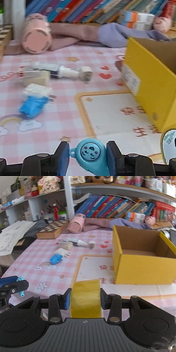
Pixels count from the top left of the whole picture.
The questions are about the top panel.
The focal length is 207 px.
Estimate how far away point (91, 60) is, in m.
0.639
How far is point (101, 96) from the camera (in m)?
0.477
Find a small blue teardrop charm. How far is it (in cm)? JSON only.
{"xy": [90, 156], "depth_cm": 12.6}
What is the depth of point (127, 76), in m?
0.514
